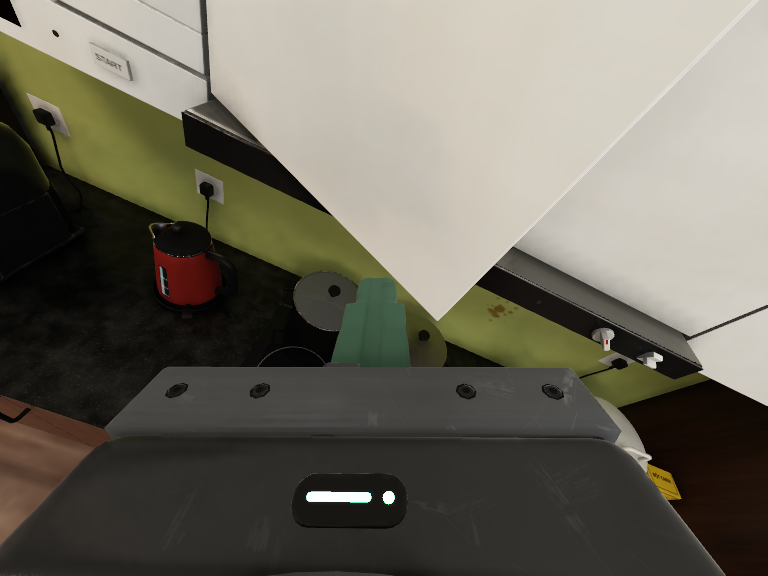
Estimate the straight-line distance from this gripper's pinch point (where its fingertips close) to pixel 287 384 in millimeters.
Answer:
97

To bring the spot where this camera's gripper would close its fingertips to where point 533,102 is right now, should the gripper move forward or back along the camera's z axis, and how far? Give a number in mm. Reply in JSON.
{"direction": "back", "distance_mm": 26}

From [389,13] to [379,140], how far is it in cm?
6.6

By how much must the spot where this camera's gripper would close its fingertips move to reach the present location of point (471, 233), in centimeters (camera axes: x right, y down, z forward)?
(6.1, -3.9, 2.1)

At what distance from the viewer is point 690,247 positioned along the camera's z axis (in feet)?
1.057

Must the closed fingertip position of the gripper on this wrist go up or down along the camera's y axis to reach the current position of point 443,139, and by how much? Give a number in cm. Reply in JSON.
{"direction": "up", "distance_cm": 9.3}

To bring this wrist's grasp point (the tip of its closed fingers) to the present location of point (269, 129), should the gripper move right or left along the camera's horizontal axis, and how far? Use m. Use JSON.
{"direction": "left", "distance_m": 0.108}

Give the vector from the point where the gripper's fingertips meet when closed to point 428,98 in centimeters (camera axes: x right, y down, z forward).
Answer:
(3.0, -11.6, 0.5)

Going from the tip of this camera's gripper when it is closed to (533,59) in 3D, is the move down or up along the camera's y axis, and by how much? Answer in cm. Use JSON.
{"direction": "up", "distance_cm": 10.9}

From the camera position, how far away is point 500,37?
13.6cm

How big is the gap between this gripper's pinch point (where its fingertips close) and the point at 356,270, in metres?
0.788

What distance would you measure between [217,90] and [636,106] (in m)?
0.368

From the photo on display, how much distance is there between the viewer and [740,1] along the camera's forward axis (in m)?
0.093

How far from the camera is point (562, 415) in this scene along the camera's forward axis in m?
0.062

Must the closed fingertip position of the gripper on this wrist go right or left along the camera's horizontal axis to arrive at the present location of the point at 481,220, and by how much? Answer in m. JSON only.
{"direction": "right", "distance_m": 0.065}

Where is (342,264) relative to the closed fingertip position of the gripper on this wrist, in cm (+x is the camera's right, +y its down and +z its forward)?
(-13.4, -8.1, 77.5)

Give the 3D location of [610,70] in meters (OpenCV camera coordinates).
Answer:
(0.094, -0.090, 0.117)

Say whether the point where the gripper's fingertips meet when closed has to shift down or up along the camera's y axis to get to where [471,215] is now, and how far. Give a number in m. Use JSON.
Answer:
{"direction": "up", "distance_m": 0.049}

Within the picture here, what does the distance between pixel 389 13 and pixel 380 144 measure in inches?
2.69

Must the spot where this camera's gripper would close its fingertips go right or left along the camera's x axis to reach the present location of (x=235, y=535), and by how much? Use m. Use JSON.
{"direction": "left", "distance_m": 0.019}
